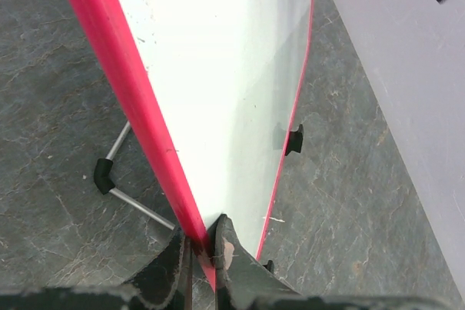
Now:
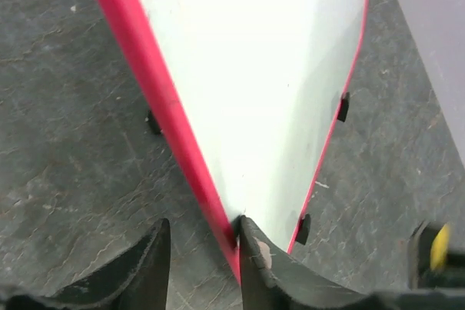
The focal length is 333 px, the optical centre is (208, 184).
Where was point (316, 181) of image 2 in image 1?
[271, 216]
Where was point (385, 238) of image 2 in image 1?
[342, 264]
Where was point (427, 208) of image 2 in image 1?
[380, 226]
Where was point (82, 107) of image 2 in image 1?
[6, 173]
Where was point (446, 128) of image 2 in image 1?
[393, 142]
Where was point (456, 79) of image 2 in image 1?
[400, 95]
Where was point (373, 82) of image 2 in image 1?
[323, 105]
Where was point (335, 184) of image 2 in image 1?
[291, 217]
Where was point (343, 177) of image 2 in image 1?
[298, 208]
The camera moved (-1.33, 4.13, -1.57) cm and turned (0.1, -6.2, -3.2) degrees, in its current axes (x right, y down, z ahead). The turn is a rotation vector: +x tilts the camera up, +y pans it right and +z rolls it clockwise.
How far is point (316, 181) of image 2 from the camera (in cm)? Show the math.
In image 1: (271, 216)
Lens distortion: small
Corrected for the turn = (271, 216) rotated by (-0.1, 6.2, 3.2) degrees = (307, 222)
Parallax in y = 222 − 181 = 41 px
Pixels from centre = 222 − 184 = 38 px
Depth = (focal length × move down − pixels from centre × move ahead) ÷ parallax = (333 × 4.13 − 38 × (-1.57)) ÷ 41 = (1375.29 − (-59.66)) ÷ 41 = 1434.95 ÷ 41 = 35.0 cm
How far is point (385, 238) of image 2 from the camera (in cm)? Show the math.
In image 1: (342, 264)
Lens distortion: small
Corrected for the turn = (342, 264) rotated by (-0.1, 6.2, 3.2) degrees = (381, 277)
Parallax in y = 277 − 238 = 39 px
Pixels from centre = 277 − 184 = 93 px
Depth = (focal length × move down − pixels from centre × move ahead) ÷ parallax = (333 × 4.13 − 93 × (-1.57)) ÷ 39 = (1375.29 − (-146.01)) ÷ 39 = 1521.3 ÷ 39 = 39.0 cm
